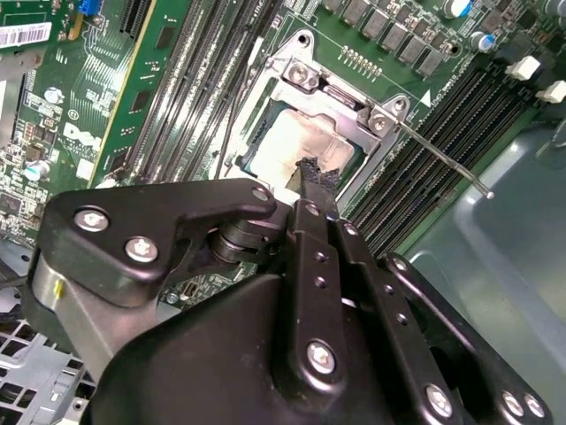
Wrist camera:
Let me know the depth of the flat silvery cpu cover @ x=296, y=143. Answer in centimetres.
17.5cm
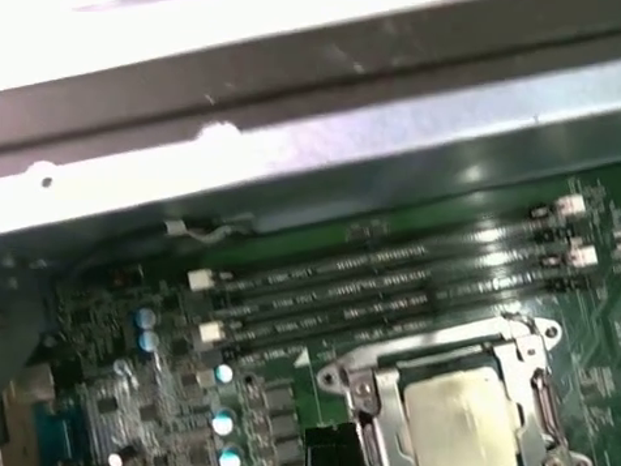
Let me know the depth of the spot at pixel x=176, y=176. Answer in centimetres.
6.8cm
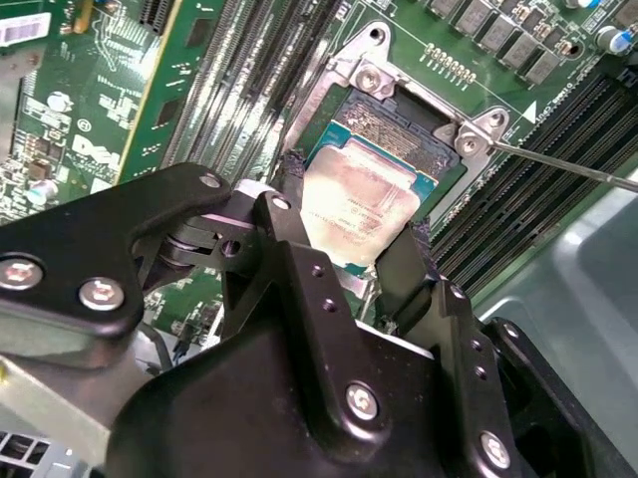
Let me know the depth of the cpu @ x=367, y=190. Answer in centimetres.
14.3cm
